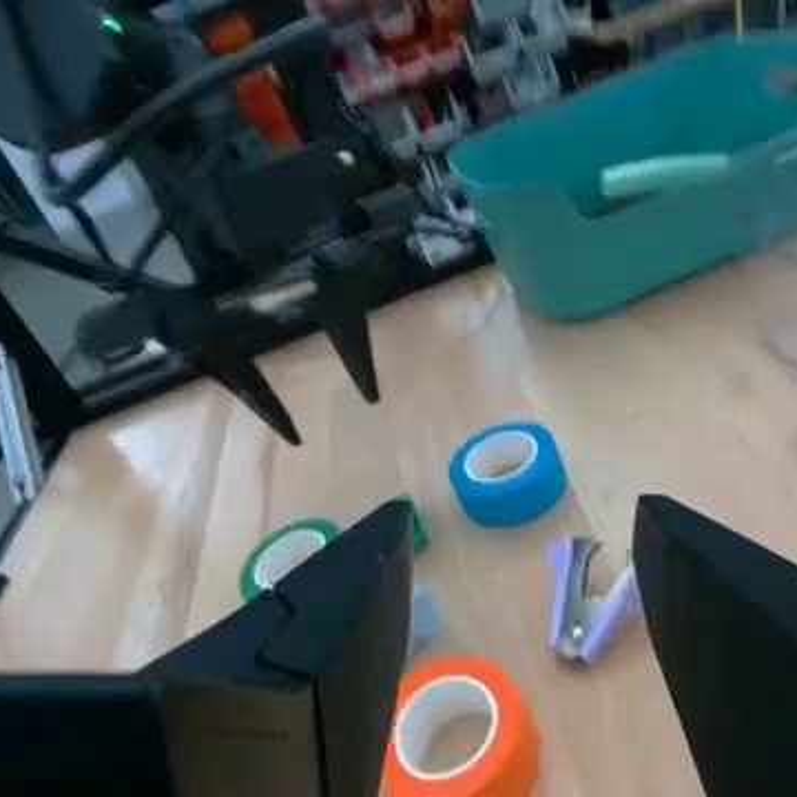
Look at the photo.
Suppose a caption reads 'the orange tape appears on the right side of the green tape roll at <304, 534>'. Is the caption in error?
no
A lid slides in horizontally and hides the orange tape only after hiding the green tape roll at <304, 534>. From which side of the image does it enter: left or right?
left
